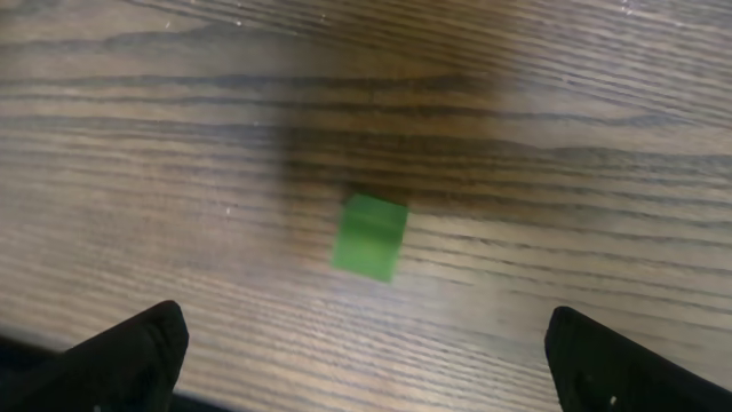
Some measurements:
(1) Determine the distance from the green cube seen at [371, 238] to the table seen at [572, 136].
Solution: I get 0.090 m.
(2) Is the green cube seen at [371, 238] small enough across to fit a 0.01 m opening?
Solution: nope
(3) depth of the green cube seen at [371, 238]
Solution: Depth: 0.146 m.
